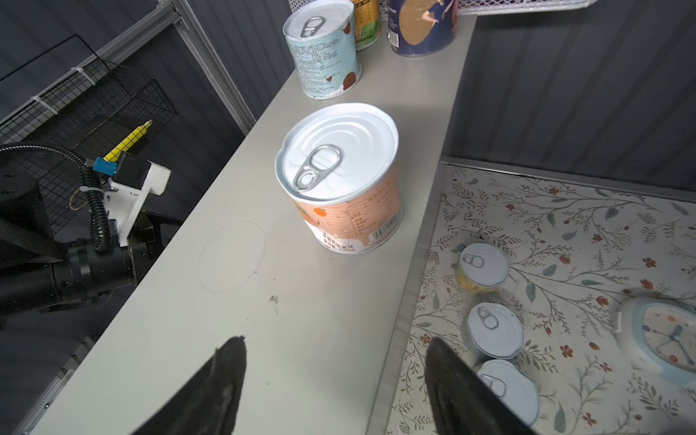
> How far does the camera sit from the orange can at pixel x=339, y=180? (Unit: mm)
133mm
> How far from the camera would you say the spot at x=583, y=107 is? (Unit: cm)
43.9cm
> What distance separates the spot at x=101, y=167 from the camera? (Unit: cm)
26.3cm
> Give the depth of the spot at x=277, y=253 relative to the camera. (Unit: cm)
19.1cm
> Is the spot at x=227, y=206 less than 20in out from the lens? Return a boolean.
True
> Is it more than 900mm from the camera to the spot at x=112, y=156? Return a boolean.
False
